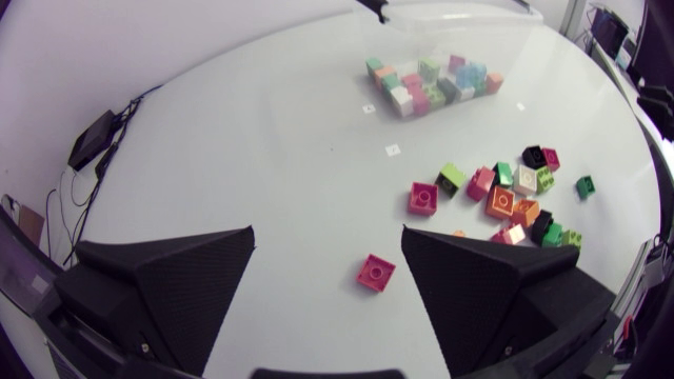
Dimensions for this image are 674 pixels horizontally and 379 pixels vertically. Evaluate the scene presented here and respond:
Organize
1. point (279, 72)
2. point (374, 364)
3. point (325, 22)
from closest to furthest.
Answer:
point (374, 364)
point (279, 72)
point (325, 22)

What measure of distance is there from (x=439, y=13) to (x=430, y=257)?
442 mm

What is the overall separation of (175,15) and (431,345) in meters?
0.80

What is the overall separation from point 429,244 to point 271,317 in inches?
9.18

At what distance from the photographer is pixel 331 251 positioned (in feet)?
0.87

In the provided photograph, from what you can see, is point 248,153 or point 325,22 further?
point 325,22

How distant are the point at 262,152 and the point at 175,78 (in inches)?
18.25

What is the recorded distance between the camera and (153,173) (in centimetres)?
38.1

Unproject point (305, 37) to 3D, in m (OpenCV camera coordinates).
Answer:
(-0.051, -0.325, 0.511)

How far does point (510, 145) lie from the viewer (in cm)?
28.9

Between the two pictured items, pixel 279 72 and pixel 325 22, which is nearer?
pixel 279 72

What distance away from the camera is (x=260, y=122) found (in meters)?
0.39

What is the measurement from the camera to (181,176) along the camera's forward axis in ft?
1.18

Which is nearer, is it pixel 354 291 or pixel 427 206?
pixel 354 291

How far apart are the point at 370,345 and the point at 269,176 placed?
0.837 feet

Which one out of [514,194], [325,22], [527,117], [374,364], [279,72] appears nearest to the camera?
[374,364]

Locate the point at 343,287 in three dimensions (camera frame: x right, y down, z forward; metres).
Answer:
(0.019, 0.129, 0.243)

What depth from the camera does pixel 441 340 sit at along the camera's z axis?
6.2 centimetres

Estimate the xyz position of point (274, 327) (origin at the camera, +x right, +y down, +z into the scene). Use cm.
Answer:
(-6.1, 18.0, 22.9)

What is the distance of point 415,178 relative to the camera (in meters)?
0.29

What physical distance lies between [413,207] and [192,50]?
65.1 cm

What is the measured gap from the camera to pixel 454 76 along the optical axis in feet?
0.90

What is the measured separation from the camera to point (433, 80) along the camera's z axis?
272 mm
